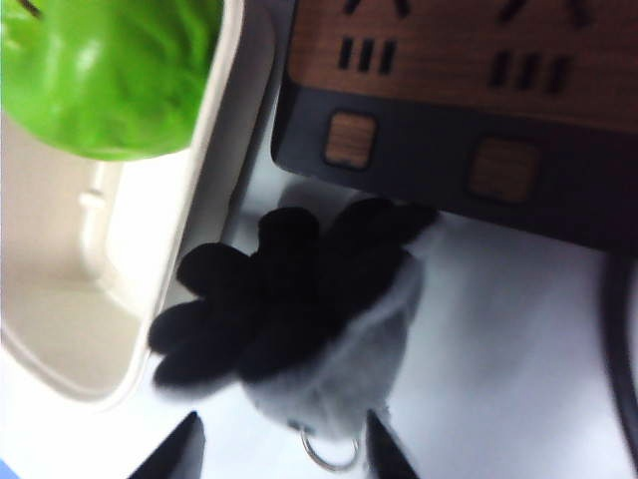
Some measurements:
| side shift to align with the glossy green apple at (105, 77) (inches) | 2.0 left |
| viewer distance to the glossy green apple at (105, 77) (inches) | 4.8 |
